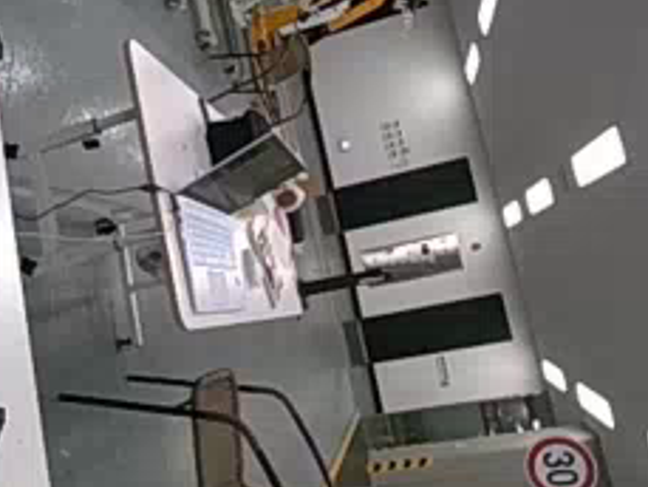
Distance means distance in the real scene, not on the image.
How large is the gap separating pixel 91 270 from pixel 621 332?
5.11m

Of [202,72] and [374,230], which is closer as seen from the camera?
[202,72]

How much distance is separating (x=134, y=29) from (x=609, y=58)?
3327 mm

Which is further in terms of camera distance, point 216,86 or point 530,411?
point 530,411

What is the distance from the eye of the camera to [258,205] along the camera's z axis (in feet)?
6.23

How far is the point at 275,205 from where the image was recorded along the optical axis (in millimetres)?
2152

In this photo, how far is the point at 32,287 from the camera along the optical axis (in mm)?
1817

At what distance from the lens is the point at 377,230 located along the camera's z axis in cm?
919.7

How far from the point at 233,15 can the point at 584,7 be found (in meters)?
2.92

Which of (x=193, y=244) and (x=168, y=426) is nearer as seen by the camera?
(x=193, y=244)

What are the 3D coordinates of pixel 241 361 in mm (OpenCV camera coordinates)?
(-540, 759, 3953)

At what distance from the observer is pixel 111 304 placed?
2324 millimetres

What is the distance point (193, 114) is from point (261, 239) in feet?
1.58

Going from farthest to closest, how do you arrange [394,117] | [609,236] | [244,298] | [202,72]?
[394,117] > [609,236] > [202,72] > [244,298]

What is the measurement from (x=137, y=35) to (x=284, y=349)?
296.0cm

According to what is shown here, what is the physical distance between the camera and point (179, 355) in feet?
9.57

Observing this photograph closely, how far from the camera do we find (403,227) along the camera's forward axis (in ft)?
30.08

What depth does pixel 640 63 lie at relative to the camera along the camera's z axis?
13.661ft

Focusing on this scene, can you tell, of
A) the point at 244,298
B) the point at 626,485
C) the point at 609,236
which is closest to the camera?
the point at 244,298

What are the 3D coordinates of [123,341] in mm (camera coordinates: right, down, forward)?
(-779, 380, 2298)

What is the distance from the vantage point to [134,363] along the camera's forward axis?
240.9cm

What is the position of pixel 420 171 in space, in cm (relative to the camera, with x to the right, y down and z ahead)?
(131.3, -102.6, 899.0)

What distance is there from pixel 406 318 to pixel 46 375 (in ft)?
26.34
